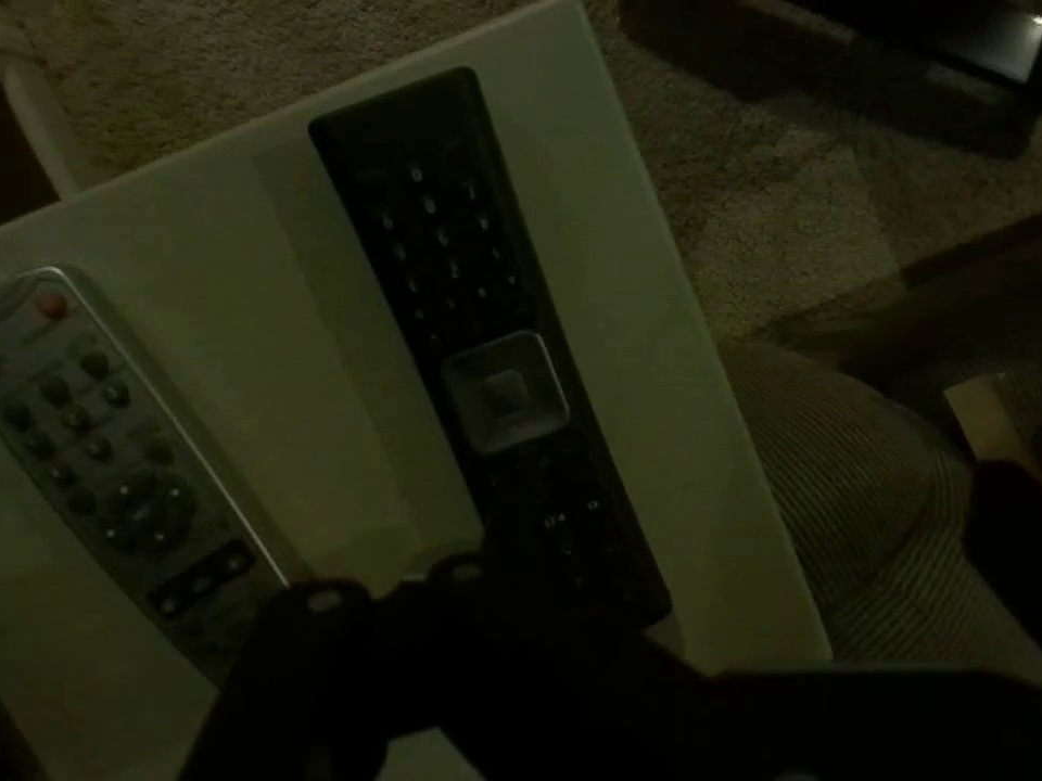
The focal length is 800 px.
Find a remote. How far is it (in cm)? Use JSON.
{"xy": [81, 410], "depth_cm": 23.9}
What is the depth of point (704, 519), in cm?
28.3
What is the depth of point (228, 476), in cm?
25.1
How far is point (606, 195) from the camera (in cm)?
25.7
